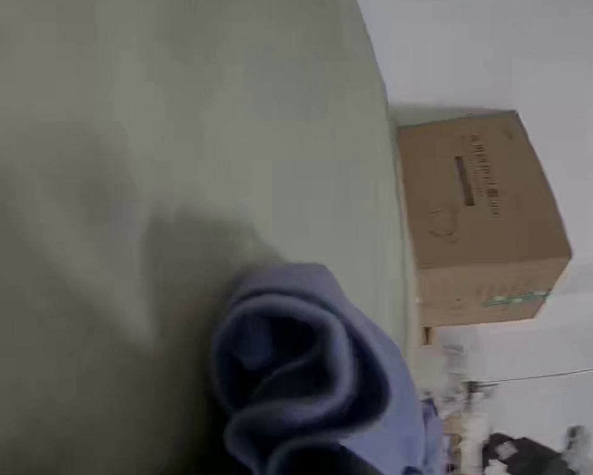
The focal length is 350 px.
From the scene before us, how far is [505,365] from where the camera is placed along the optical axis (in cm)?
260.7

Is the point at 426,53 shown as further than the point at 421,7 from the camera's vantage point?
Yes

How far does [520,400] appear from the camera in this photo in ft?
8.21

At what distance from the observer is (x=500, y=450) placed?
0.34 meters

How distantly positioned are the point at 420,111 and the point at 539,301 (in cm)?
81.0

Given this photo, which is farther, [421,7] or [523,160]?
[523,160]

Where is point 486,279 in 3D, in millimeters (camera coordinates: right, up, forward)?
(577, -113, 960)

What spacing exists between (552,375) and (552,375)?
14 mm

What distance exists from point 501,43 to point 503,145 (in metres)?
0.35

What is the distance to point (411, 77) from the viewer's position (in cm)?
108.0

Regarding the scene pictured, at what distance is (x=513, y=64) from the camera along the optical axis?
95.2 centimetres

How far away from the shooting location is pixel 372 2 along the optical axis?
858 millimetres

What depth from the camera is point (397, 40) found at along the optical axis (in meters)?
0.96

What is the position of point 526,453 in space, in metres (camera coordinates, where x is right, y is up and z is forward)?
(0.289, -0.251, 0.313)

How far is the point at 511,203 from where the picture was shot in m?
0.96

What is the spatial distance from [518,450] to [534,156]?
102.3 centimetres

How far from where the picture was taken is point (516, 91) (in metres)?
1.04

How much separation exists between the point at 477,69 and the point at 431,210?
522 millimetres

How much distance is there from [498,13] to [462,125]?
1.484 feet

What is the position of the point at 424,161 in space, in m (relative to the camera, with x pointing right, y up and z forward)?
(0.443, 0.270, 1.158)
